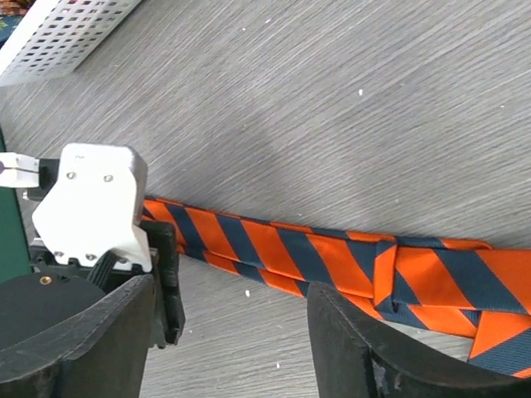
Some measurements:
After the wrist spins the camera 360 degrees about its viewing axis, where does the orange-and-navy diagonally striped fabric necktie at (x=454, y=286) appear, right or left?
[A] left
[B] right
[B] right
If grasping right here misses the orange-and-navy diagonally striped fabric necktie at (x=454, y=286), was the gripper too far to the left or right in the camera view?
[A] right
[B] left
[B] left
